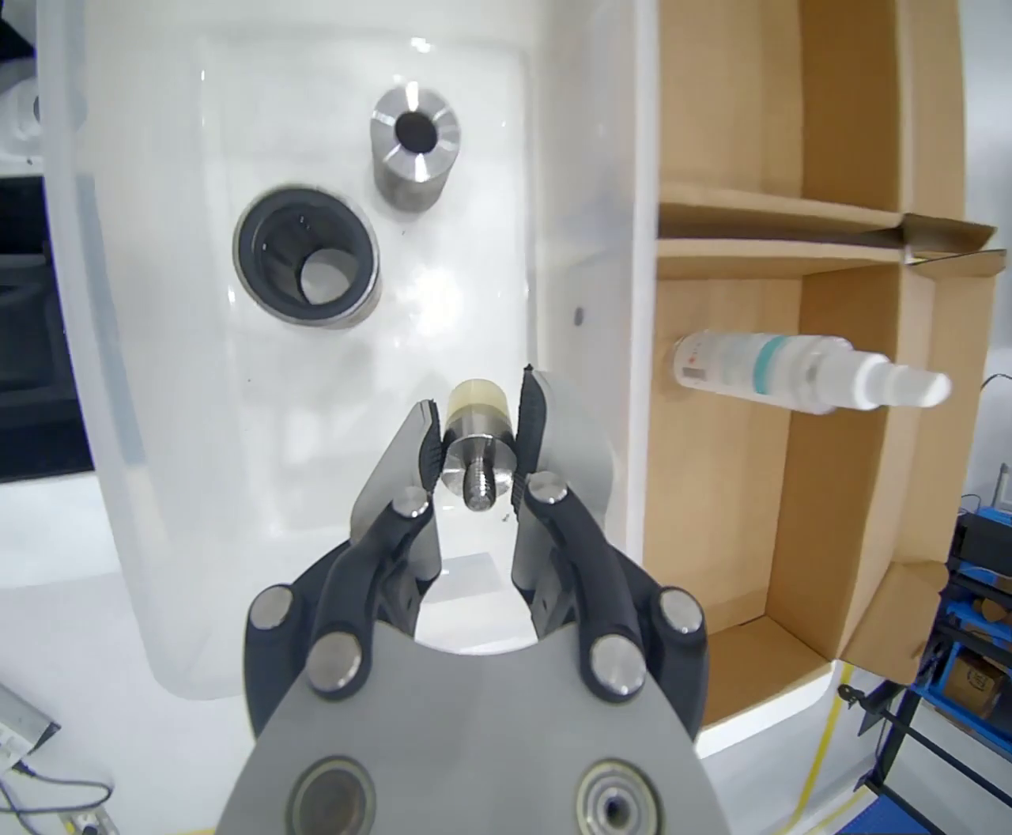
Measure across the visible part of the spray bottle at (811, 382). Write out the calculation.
Actual size ≈ 3.9 cm
Edge pixels: (810, 413), (813, 335)
Size in pixels = √((813 - 810)² + (413 - 335)²) = 78 px
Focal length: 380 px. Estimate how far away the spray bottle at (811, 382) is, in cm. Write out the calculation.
Distance from the camera = focal length × actual size / size in pixels = 380 × 3.9 / 78 = 19.0 cm
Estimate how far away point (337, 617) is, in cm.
6.3
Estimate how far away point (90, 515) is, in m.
0.388
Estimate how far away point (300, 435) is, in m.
0.217
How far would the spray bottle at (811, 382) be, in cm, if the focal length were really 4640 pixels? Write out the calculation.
Distance from the camera = focal length × actual size / size in pixels = 4640 × 3.9 / 78 = 232.0 cm
